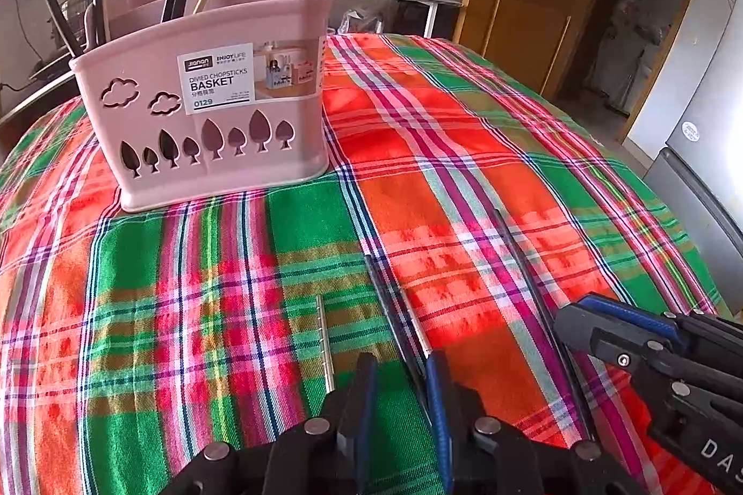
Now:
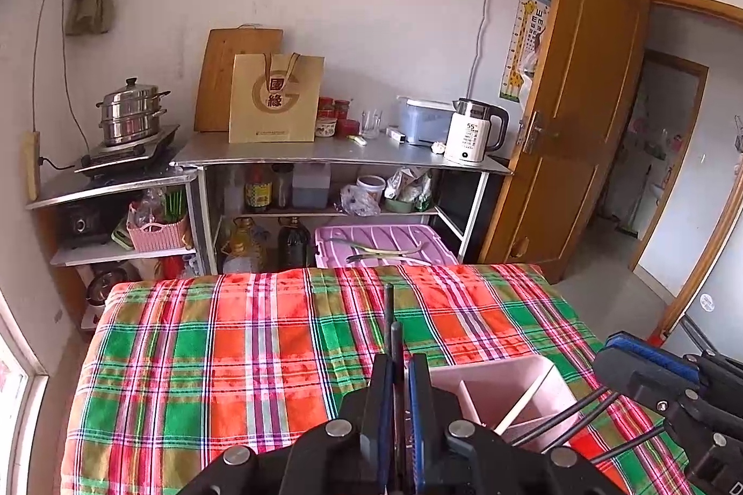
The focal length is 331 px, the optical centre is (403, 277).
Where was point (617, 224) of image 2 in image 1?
[606, 100]
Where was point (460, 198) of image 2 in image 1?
hidden
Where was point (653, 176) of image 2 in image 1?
[646, 60]
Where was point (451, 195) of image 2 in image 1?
hidden
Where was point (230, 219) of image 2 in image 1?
hidden
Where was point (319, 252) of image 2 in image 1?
hidden
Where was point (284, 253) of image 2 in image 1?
hidden
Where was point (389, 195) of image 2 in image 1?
hidden
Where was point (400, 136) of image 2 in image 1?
out of view
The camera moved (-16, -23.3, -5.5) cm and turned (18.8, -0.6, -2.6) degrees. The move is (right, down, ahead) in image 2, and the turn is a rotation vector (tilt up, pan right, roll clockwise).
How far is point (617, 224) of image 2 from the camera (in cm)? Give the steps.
In image 1: (606, 100)
Lens distortion: too large to triangulate
Depth by eye ≈ 323.0 cm
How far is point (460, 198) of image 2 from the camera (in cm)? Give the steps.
In image 1: hidden, so can't triangulate
Depth by eye ≈ 141.3 cm
